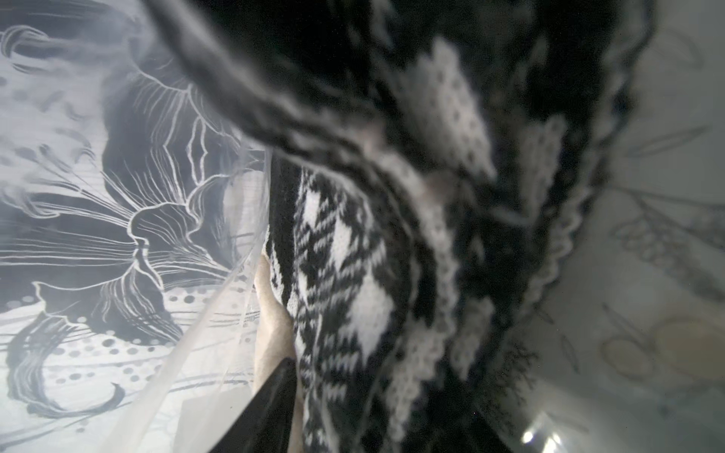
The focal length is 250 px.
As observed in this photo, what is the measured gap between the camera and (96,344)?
0.413 metres

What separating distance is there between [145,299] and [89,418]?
21.5cm

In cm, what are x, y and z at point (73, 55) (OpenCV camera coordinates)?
(-38.4, -21.4, 33.9)

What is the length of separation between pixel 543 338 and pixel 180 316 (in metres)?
0.552

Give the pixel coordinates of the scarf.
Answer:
(333,274)

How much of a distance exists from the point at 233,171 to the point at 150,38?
0.201m

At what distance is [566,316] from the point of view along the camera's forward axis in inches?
2.65

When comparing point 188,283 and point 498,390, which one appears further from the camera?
point 188,283

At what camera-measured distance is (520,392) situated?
77mm

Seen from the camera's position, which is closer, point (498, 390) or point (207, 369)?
point (498, 390)

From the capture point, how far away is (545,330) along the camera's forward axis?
7.2 cm

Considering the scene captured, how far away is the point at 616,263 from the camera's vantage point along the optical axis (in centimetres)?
5.9

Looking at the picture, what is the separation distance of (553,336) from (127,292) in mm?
561

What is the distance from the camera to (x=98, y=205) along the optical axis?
1.244 feet

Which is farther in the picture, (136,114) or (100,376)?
(100,376)

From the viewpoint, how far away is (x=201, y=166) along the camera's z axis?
0.425m

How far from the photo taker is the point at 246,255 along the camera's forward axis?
48.4 cm

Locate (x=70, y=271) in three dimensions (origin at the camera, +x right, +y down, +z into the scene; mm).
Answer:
(-435, 63, 381)
